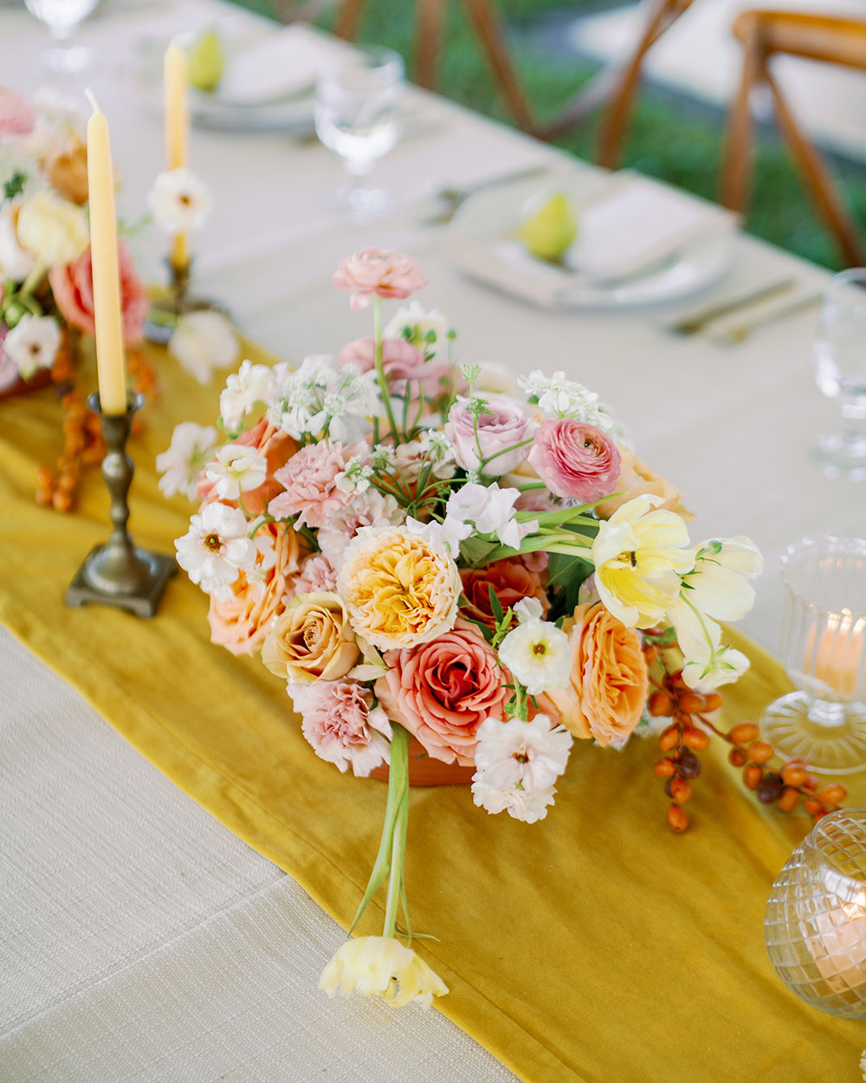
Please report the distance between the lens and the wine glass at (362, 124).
approx. 1.692 m
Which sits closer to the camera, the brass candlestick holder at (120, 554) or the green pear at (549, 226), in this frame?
the brass candlestick holder
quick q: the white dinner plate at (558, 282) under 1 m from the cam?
no
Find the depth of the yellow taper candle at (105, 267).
approx. 1.147 m
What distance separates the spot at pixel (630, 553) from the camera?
approx. 1.006 m
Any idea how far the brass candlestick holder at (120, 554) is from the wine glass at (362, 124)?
approx. 0.617 m
